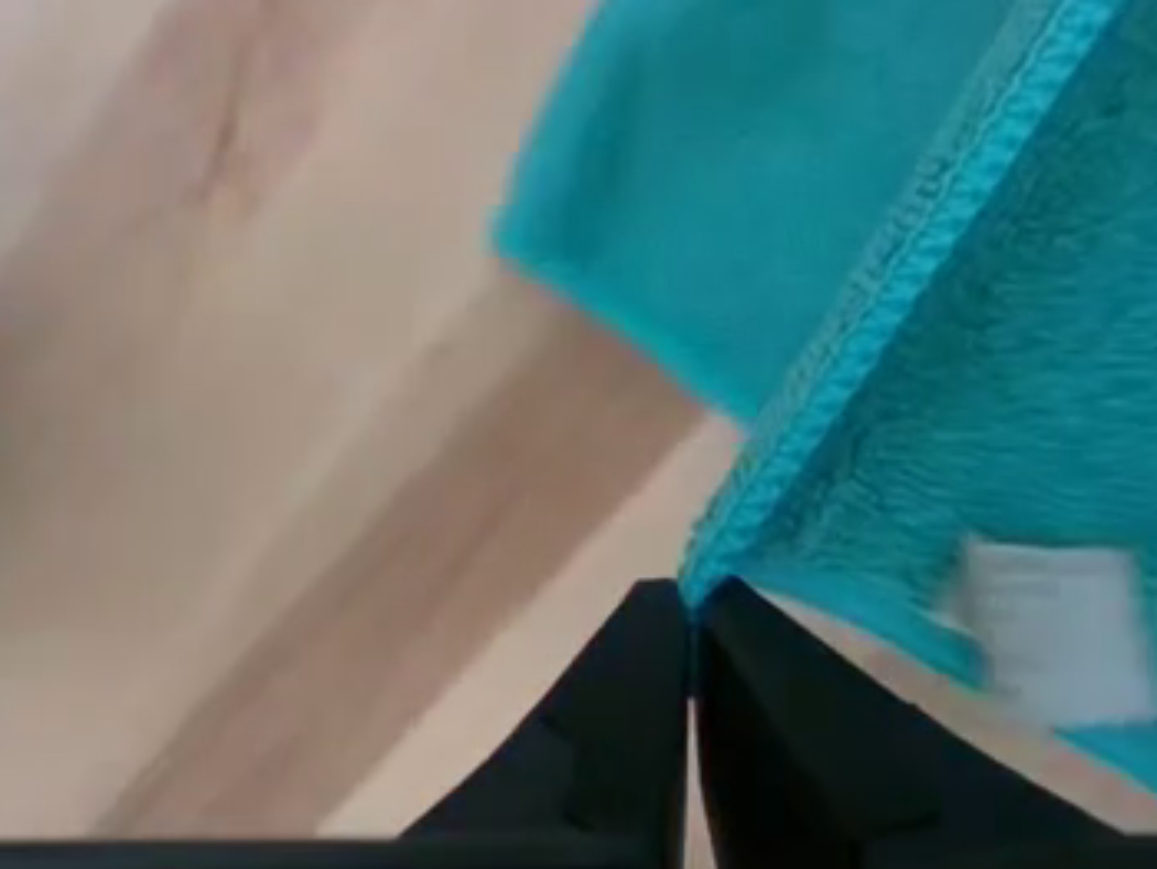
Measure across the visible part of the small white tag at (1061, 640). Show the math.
Real size: about 2.3 cm
Edge pixels: (1061, 550), (1061, 725)
Size in pixels = 725 - 550 = 175 px
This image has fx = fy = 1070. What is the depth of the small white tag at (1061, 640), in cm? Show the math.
Depth = focal length * real size / size in pixels = 1070 * 2.3 / 175 = 14.1 cm
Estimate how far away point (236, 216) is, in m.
0.200
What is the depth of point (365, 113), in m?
0.189
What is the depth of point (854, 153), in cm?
15.7
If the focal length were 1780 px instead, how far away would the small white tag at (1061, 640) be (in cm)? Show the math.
Depth = focal length * real size / size in pixels = 1780 * 2.3 / 175 = 23.4 cm
